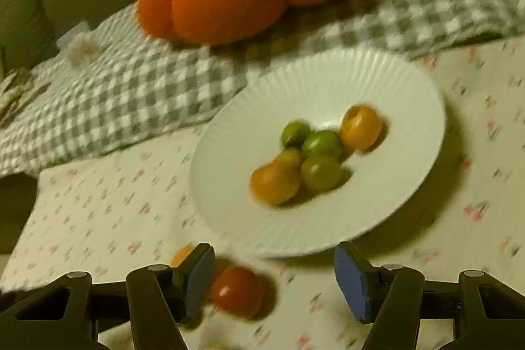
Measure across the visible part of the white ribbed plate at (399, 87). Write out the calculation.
Actual size ≈ 20.5 cm
Edges: (199, 218), (436, 85)
Apparent size = √((436 - 199)² + (218 - 85)²) = 272 px
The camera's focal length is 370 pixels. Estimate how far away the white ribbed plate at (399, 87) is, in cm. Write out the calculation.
Distance from the camera = focal length · actual size / apparent size = 370 · 20.5 / 272 = 27.9 cm
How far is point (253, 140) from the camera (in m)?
0.34
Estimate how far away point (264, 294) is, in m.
0.25
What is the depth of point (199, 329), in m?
0.25
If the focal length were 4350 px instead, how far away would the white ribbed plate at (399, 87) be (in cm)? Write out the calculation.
Distance from the camera = focal length · actual size / apparent size = 4350 · 20.5 / 272 = 327.8 cm
